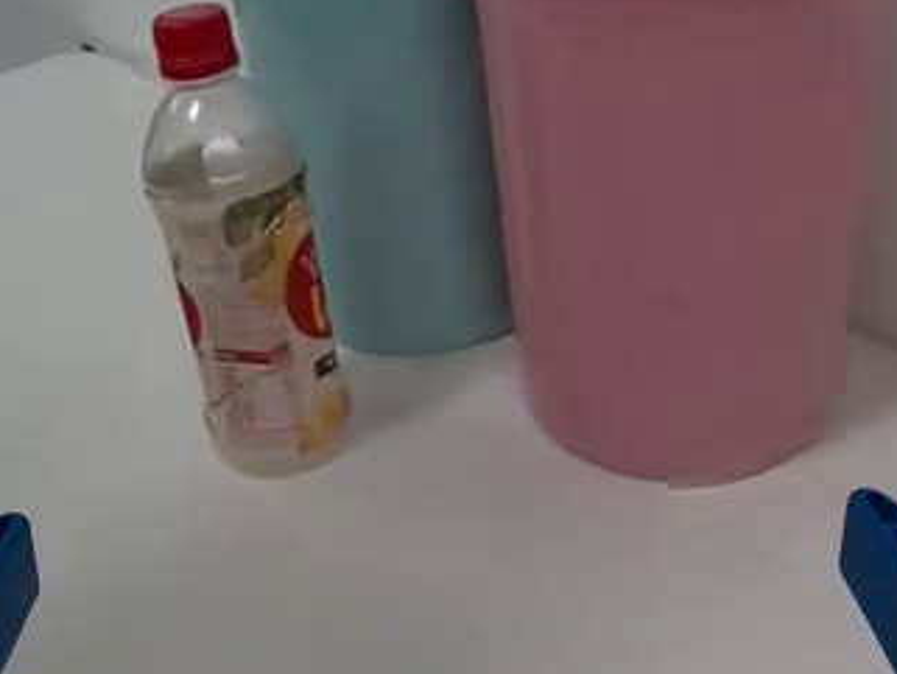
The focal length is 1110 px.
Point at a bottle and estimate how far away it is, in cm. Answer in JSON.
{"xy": [247, 286], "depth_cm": 45.3}
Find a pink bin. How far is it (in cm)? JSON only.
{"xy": [672, 160], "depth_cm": 39.8}
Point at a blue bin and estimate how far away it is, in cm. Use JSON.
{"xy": [381, 107], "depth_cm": 50.5}
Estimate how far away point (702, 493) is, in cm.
45.9
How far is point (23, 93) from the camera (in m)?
1.011
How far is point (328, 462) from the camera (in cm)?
50.3
